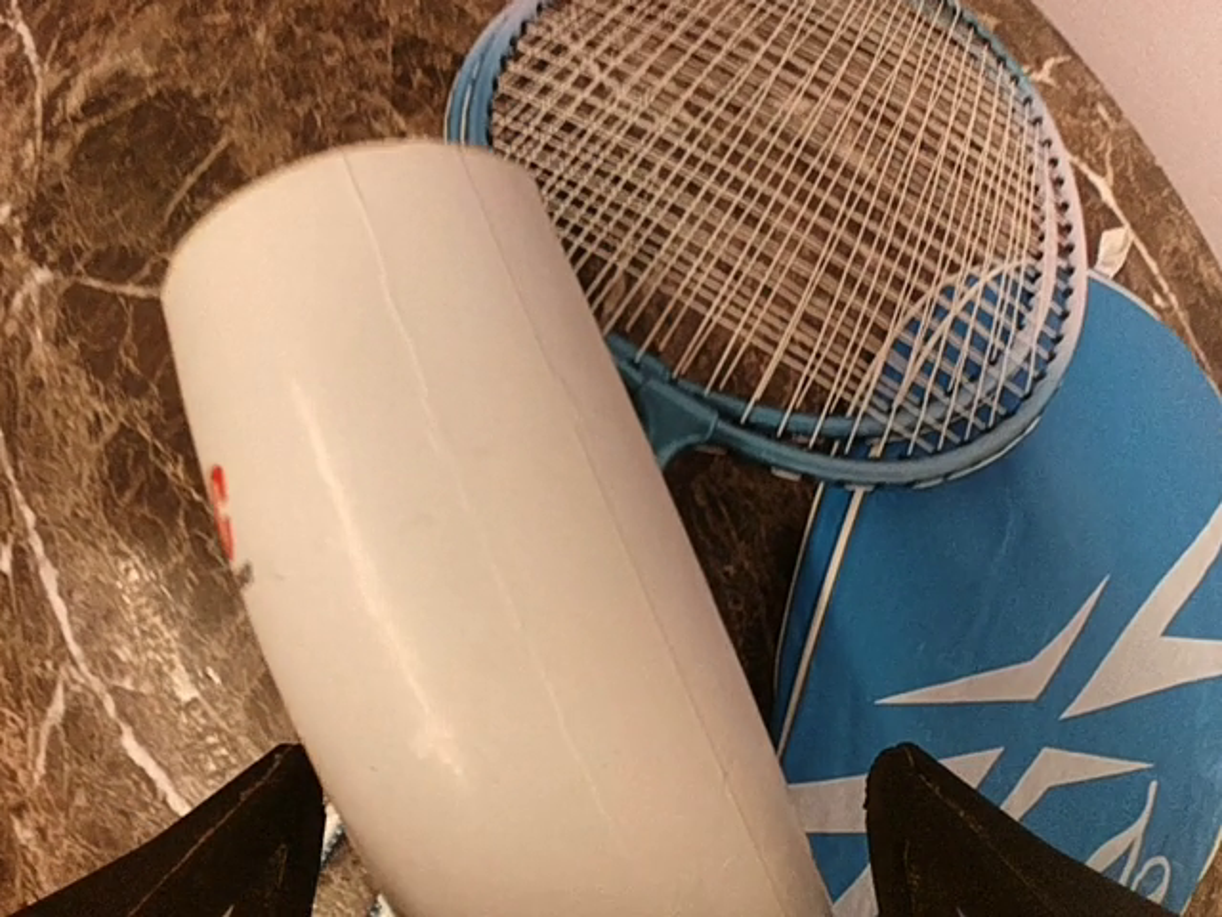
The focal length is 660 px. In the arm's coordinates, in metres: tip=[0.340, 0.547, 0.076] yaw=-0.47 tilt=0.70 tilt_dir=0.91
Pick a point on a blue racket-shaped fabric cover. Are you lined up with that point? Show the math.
Blue racket-shaped fabric cover: at (1024, 616)
Spot straight below the gripper: (595, 792)
Error right in the image ≈ 0.132 m
Error up in the image ≈ 0.021 m
Image right, in the arm's axes = (cos(yaw), sin(yaw)) = (cos(-0.47), sin(-0.47)) = (0.892, -0.453)
Image up, in the arm's axes = (-sin(yaw), cos(yaw)) = (0.453, 0.892)
Move = error right * image right + error up * image up = 0.132 * (0.892, -0.453) + 0.021 * (0.453, 0.892) = (0.127, -0.041) m
New position = tip + move = (0.340, 0.547) + (0.127, -0.041) = (0.467, 0.506) m
Distance to move = sqrt(0.127^2 + (-0.041)^2) = 0.133 m
Lined up (within 0.02 m)? 0.133 >= 0.02, so no
